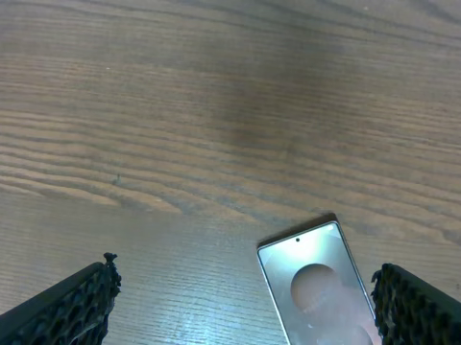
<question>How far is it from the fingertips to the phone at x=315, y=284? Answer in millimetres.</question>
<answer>Approximately 197 mm.</answer>
